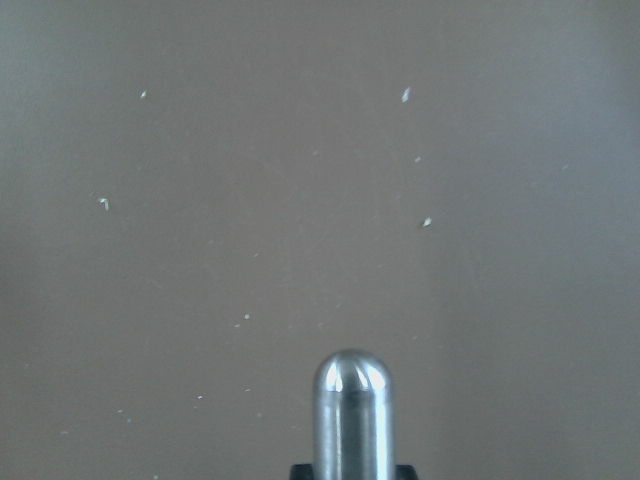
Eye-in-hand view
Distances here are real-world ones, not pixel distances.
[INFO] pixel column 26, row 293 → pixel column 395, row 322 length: 0.202 m
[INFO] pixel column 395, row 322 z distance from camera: 0.251 m
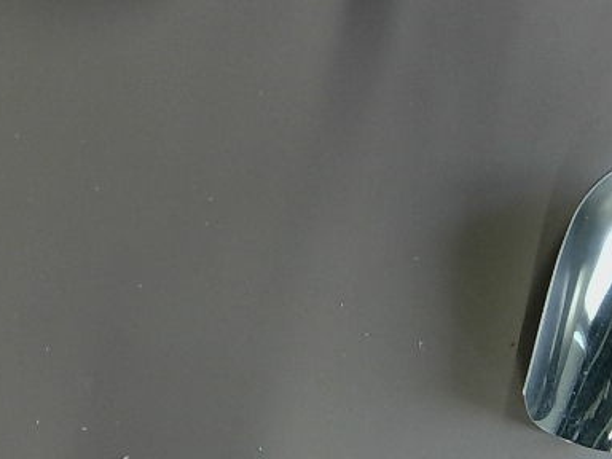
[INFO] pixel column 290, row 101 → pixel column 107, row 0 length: 0.104 m
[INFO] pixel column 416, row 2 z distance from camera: 0.372 m
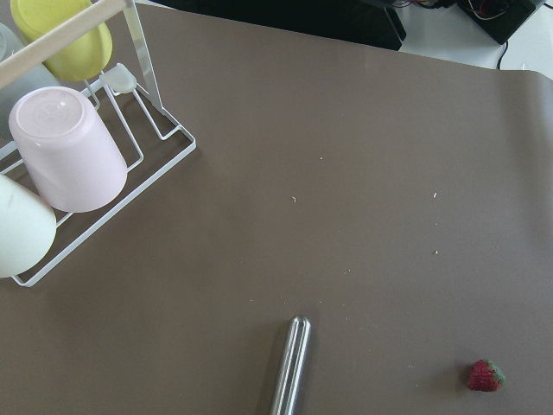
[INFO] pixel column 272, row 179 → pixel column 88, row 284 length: 0.224 m
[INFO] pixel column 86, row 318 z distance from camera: 0.396 m
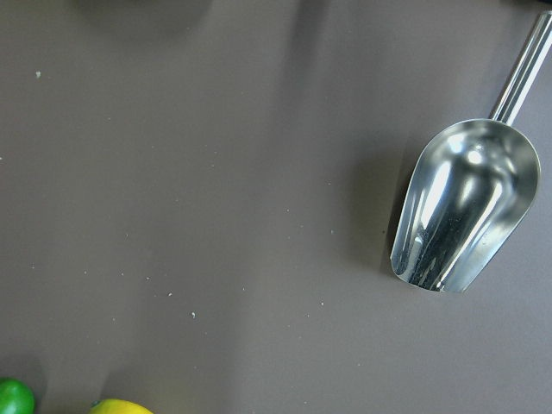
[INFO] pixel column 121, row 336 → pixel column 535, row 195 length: 0.361 m
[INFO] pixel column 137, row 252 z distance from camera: 0.351 m
